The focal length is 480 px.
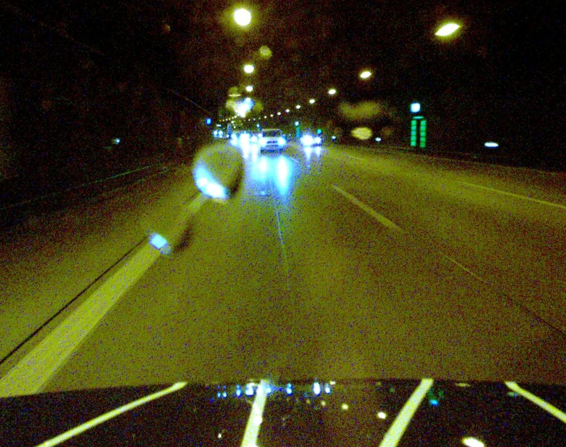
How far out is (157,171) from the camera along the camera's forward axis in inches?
828

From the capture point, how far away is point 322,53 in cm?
1989

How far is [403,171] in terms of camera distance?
18454 mm

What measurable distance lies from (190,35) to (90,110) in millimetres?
4455

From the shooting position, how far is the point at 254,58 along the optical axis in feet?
68.9

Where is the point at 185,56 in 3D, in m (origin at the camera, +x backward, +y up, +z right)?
(-20.33, 7.36, -4.32)

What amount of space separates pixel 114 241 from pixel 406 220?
202 inches

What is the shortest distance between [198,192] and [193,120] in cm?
2579

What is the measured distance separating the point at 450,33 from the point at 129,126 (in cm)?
1214

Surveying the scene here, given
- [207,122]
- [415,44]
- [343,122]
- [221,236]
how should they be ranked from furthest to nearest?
[343,122], [207,122], [415,44], [221,236]

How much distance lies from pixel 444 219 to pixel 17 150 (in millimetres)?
8795

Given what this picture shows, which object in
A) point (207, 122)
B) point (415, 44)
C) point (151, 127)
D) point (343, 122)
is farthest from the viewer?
point (343, 122)

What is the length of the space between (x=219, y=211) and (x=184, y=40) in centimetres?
918

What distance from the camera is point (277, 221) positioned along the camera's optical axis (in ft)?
30.1

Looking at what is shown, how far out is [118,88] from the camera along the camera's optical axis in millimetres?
16583

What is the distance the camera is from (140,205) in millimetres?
11774

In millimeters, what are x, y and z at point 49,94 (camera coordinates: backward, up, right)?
(-11226, 3121, -5740)

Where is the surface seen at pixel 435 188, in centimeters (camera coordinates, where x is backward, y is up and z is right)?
(-1321, 97, 415)

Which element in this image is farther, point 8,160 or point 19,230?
point 8,160

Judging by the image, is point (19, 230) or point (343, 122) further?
point (343, 122)

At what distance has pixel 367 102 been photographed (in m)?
45.2

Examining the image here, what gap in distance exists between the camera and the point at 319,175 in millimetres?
17696

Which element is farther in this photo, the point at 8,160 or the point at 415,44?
the point at 415,44
